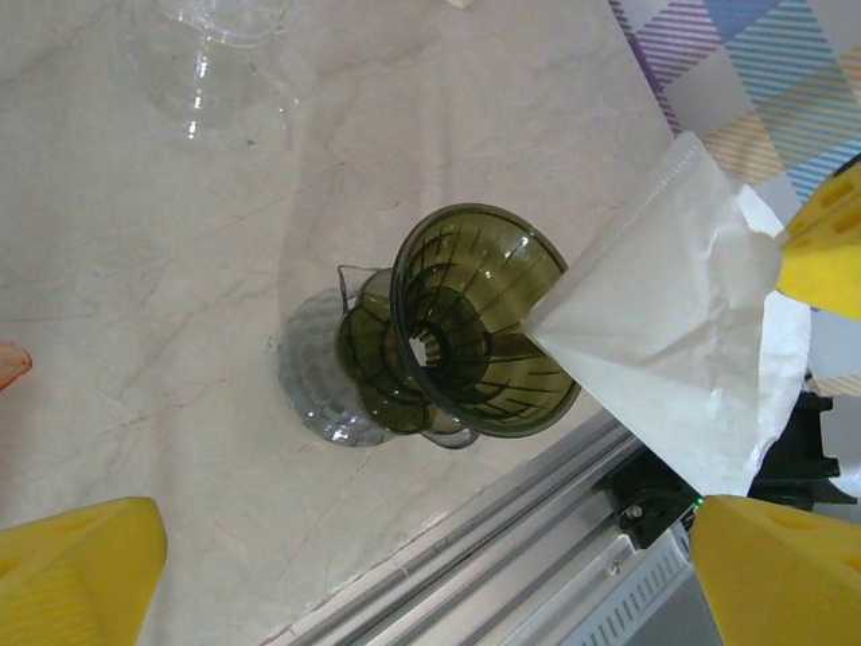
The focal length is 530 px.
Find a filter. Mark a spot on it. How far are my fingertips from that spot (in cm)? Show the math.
Where the fingertips would meet: at (427, 524), depth ~ 9.3 cm
Filter: at (680, 330), depth ~ 17.5 cm
Ahead = object depth - fingertip depth = 17.5 - 9.3 = 8.2 cm
Right of the fingertips ~ 8.5 cm
Down from the fingertips ~ -3.3 cm
Straight-line distance = sqrt(ahead**2 + right**2 + down**2) = sqrt(8.2**2 + 8.5**2 + (-3.3)**2) = 12.3 cm
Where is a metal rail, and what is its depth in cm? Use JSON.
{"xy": [538, 512], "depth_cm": 42.1}
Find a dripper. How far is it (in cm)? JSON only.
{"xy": [464, 316], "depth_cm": 29.6}
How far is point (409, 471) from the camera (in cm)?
37.7
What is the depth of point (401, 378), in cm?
27.5
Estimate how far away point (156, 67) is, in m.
0.365
